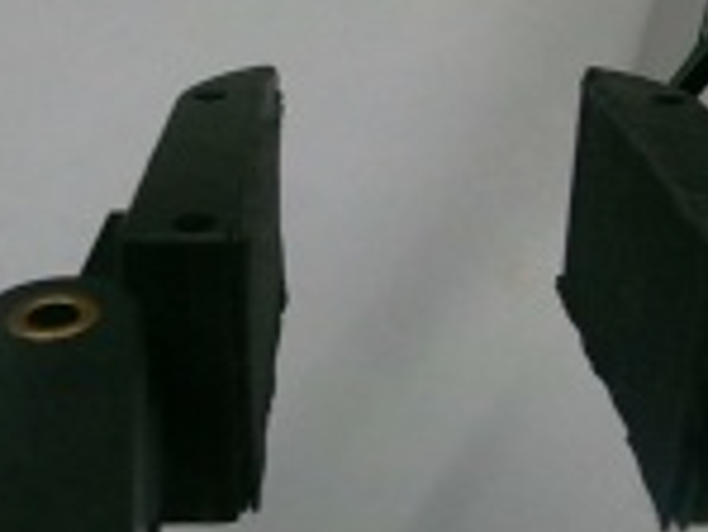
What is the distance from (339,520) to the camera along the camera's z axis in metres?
0.144

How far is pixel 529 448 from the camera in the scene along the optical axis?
5.98 inches

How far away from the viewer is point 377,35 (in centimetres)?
20.3

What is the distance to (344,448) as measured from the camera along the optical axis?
150 millimetres

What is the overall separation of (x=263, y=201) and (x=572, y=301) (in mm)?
39

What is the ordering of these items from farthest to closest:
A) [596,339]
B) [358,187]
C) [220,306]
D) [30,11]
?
[30,11], [358,187], [596,339], [220,306]

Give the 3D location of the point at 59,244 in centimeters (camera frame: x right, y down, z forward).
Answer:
(-4.8, -0.4, 16.9)

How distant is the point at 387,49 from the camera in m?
0.200

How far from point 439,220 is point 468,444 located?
4.1 cm

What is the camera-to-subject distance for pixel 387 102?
19.2 cm

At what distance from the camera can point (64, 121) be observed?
0.608 ft

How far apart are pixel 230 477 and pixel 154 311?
0.016 meters

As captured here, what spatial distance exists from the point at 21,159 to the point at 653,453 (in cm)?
12.8

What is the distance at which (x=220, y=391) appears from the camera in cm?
8.4

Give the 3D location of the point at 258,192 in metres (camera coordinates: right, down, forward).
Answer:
(-0.008, -0.006, 0.089)

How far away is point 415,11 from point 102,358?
0.490ft

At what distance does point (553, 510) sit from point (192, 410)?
0.078 meters

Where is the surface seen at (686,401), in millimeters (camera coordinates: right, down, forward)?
(26, 11, 82)

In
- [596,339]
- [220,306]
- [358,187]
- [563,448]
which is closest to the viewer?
[220,306]

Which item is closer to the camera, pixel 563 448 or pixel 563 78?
pixel 563 448

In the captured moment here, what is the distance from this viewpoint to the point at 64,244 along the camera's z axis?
16.9 cm

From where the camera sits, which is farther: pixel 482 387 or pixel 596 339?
pixel 482 387

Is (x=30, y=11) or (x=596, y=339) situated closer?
(x=596, y=339)
